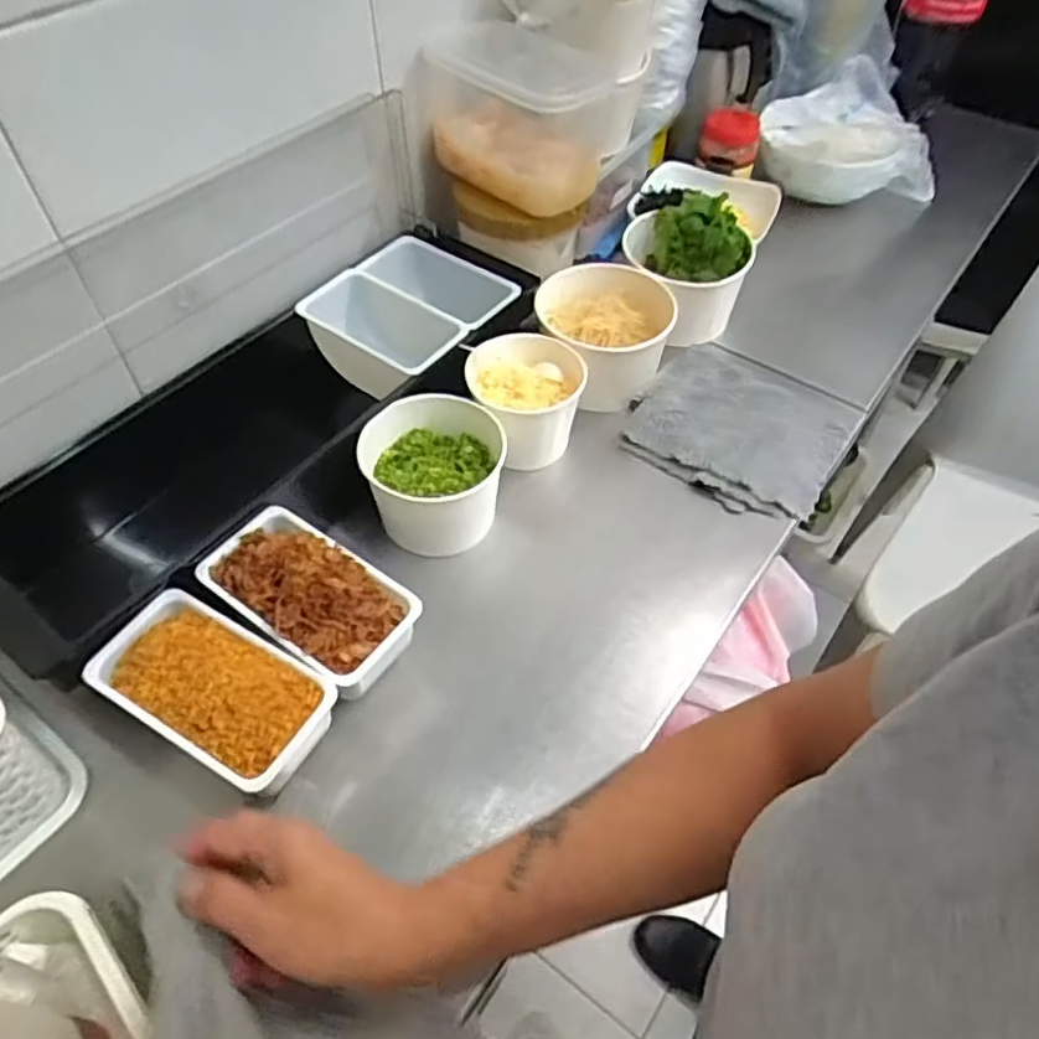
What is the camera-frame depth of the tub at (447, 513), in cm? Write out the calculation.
Edges: (431, 394), (431, 557)
True span across the line of sight ≈ 13.1 cm
Span in the image = 557 - 394 = 163 px
Focal length ≈ 750 px
Distance from the camera = focal length × true span / span in the image = 750 × 13.1 / 163 = 60.3 cm
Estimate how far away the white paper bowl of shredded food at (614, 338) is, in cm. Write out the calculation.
Edges: (605, 263), (605, 413)
True span across the line of sight ≈ 14.0 cm
Span in the image = 413 - 263 = 150 px
Distance from the camera = focal length × true span / span in the image = 750 × 14.0 / 150 = 70.0 cm
